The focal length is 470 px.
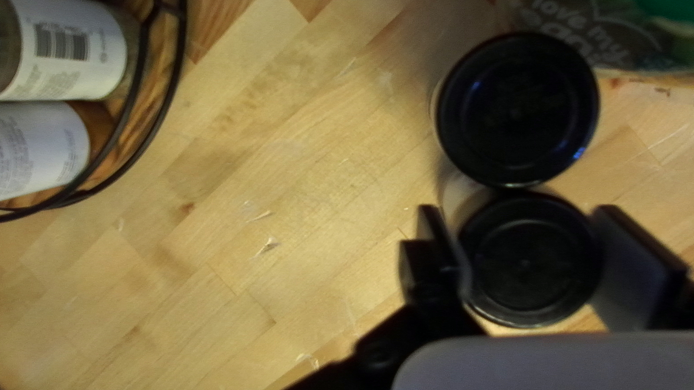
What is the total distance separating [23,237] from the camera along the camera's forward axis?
0.953 ft

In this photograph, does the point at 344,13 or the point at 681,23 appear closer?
the point at 681,23

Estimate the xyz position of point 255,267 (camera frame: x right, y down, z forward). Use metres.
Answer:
(-0.055, 0.043, 0.272)

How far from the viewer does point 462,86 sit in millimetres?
135

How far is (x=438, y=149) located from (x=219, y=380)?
0.199 m

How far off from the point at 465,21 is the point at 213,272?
197 millimetres

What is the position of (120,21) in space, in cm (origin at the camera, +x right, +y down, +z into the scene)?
(-10.2, -7.8, 20.5)

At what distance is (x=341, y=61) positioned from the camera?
24.1 cm

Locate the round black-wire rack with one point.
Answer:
(182, 10)

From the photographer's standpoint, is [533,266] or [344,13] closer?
[533,266]

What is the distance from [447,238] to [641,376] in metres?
0.064

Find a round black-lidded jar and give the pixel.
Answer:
(528, 261)

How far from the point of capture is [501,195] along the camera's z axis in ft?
0.480

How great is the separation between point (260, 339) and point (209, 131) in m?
0.130

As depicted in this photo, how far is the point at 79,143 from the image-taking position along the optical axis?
211 millimetres

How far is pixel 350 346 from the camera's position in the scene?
0.274 metres

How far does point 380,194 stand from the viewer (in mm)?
252

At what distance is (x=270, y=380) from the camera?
287mm

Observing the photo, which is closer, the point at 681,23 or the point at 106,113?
the point at 681,23
